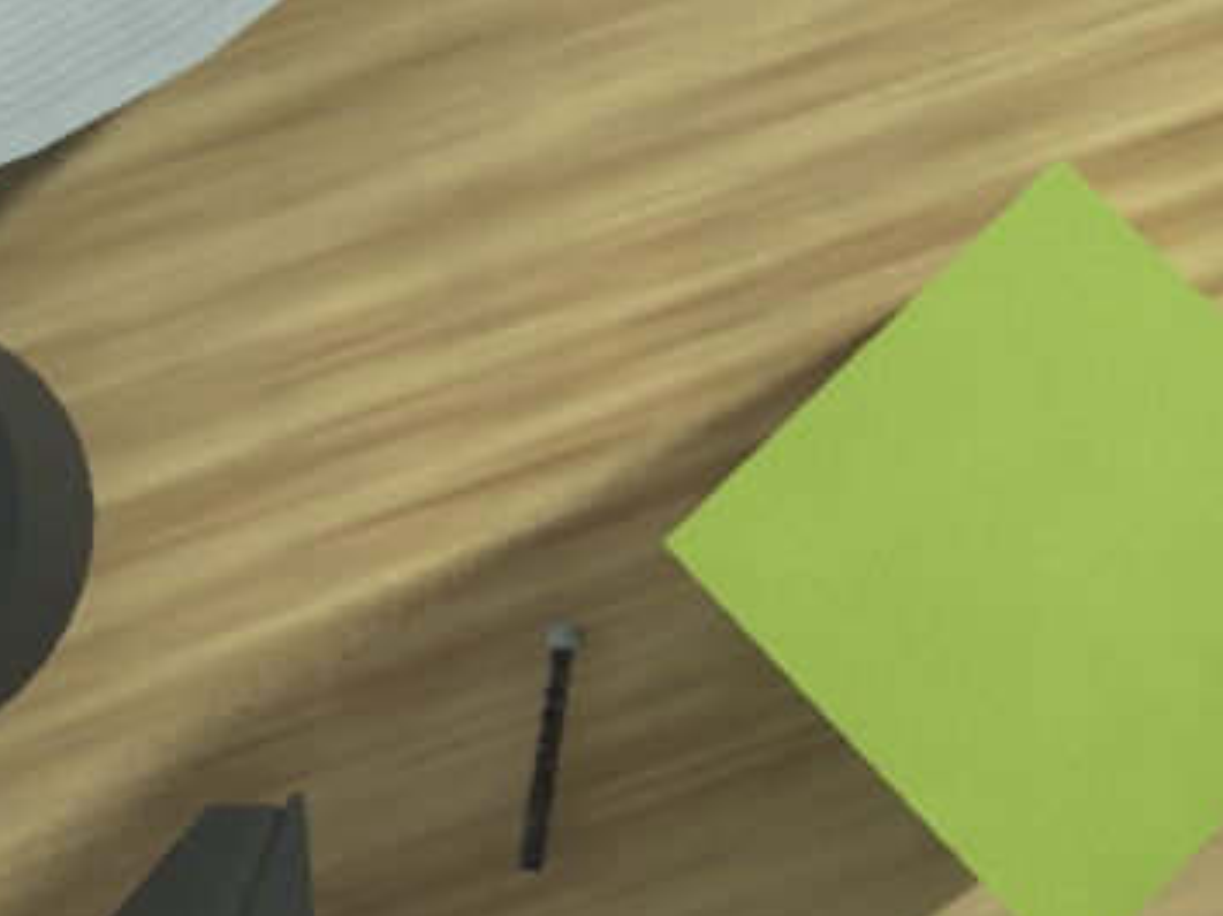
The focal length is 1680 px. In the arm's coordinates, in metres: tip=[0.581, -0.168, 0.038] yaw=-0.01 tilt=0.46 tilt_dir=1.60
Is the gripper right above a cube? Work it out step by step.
Cube: pixel (1069, 561)
Going straight down, the gripper lands at: (787, 762)
Error right in the picture ≈ 0.024 m
Error up in the picture ≈ 0.021 m
Picture right, in the arm's axes = (cos(yaw), sin(yaw)) = (cos(-0.01), sin(-0.01)) = (1.000, -0.010)
Picture up, in the arm's axes = (-sin(yaw), cos(yaw)) = (0.010, 1.000)
Move = error right · picture right + error up · picture up = 0.024 · (1.000, -0.010) + 0.021 · (0.010, 1.000) = (0.024, 0.021) m
Goal = tip + move = (0.581, -0.168) + (0.024, 0.021) = (0.605, -0.147) m
Distance to move = √(0.024² + 0.021²) = 0.032 m
Lined up (within 0.02 m)? 0.032 ≥ 0.02, so no
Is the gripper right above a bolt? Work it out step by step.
Bolt: pixel (547, 741)
Going straight down, the gripper lands at: (787, 762)
Error right in the picture ≈ -0.025 m
Error up in the picture ≈ 0.004 m
Picture right, in the arm's axes = (cos(yaw), sin(yaw)) = (cos(-0.01), sin(-0.01)) = (1.000, -0.010)
Picture up, in the arm's axes = (-sin(yaw), cos(yaw)) = (0.010, 1.000)
Move = error right · picture right + error up · picture up = -0.025 · (1.000, -0.010) + 0.004 · (0.010, 1.000) = (-0.025, 0.004) m
Goal = tip + move = (0.581, -0.168) + (-0.025, 0.004) = (0.556, -0.164) m
Distance to move = √((-0.025)² + 0.004²) = 0.025 m
Lined up (within 0.02 m)? 0.025 ≥ 0.02, so no
